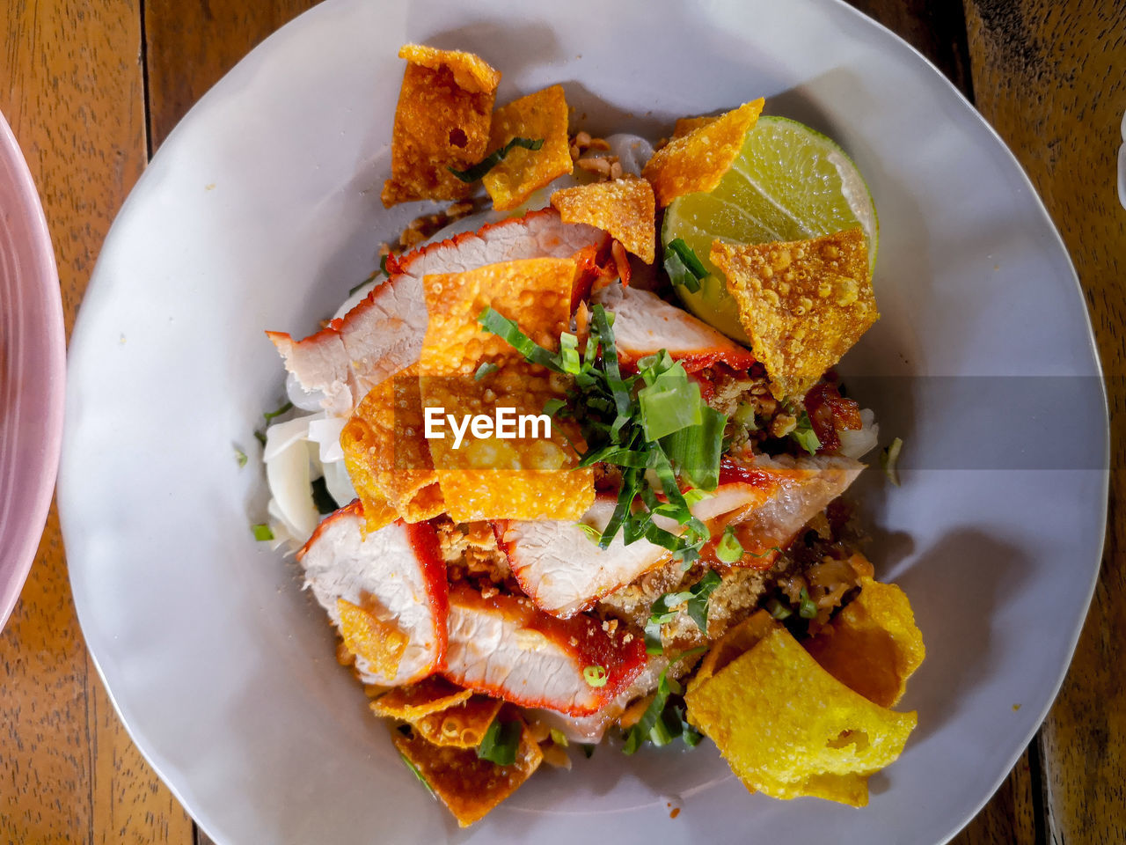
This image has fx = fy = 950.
* **the red-edged pork slice at (x=405, y=306) maximum length:** 6.8 cm
* **width across the lime wedge:** 4.5 cm
